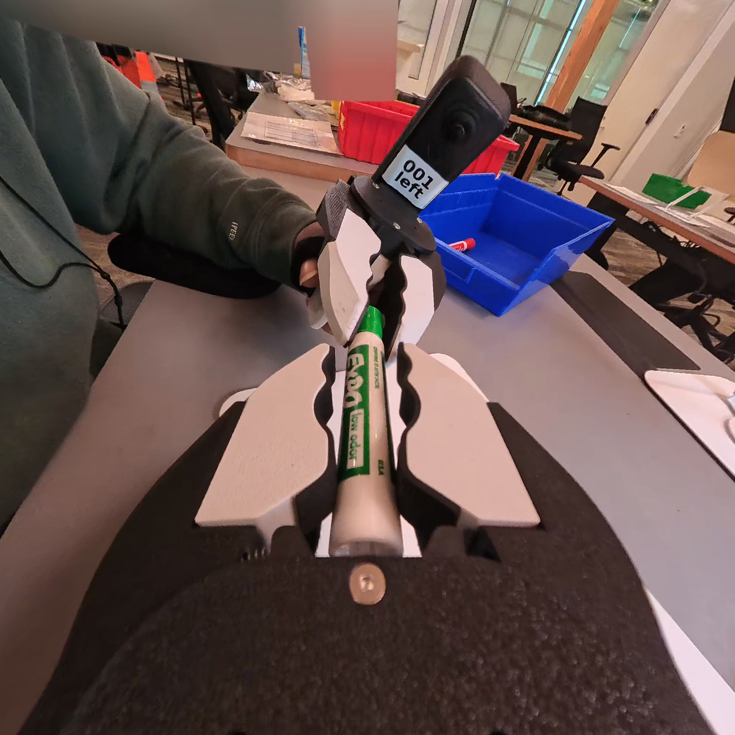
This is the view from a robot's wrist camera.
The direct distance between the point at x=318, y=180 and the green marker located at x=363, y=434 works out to 27.6 inches.
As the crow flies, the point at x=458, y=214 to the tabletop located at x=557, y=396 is 14.7 inches.
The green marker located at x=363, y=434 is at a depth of 3.6 inches.
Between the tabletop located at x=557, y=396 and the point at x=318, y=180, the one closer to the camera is the tabletop located at x=557, y=396.
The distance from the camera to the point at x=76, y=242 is 8.7 inches.
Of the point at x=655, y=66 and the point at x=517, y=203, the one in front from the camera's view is the point at x=517, y=203.
